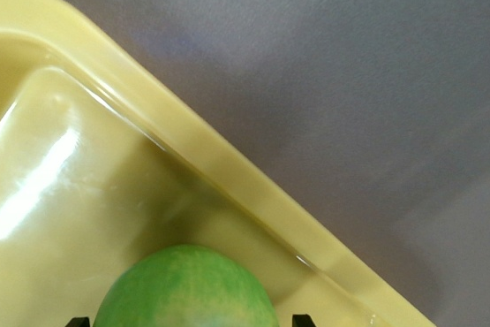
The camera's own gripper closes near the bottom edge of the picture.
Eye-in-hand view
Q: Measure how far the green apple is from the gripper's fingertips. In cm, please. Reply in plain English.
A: 5.4 cm, roughly.
